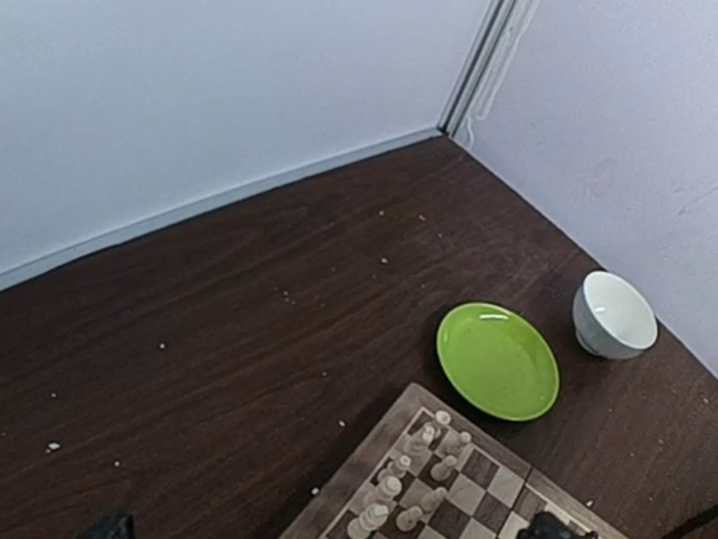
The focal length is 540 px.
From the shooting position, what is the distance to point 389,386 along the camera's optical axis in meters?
0.52

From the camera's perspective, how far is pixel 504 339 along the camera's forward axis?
59.7cm

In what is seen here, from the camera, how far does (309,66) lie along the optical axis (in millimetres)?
604

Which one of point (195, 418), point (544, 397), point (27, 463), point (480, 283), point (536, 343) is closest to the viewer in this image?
point (27, 463)

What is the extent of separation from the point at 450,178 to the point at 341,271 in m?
0.29

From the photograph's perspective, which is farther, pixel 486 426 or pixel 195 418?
pixel 486 426

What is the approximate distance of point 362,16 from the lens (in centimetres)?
60.7

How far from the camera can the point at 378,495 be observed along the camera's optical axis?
16.09 inches

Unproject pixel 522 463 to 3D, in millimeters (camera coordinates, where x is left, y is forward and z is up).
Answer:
(-155, 470, -181)

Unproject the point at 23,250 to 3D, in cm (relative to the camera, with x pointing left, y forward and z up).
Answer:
(33.8, 47.1, 1.9)

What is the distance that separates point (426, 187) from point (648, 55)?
396 millimetres

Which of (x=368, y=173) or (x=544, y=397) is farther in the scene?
(x=368, y=173)

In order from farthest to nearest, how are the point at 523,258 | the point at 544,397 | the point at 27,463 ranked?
the point at 523,258, the point at 544,397, the point at 27,463

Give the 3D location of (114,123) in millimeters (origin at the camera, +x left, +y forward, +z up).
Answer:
(230, 462, 138)

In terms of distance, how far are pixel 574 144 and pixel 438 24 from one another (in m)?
0.29

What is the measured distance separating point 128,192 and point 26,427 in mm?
270

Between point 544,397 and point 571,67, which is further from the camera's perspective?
point 571,67

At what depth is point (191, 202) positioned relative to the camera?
0.61 metres

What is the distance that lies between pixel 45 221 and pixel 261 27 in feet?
0.97

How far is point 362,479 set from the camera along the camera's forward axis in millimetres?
416

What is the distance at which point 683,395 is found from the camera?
2.102 feet

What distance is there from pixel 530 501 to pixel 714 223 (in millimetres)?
531

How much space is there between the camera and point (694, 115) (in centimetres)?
66.1
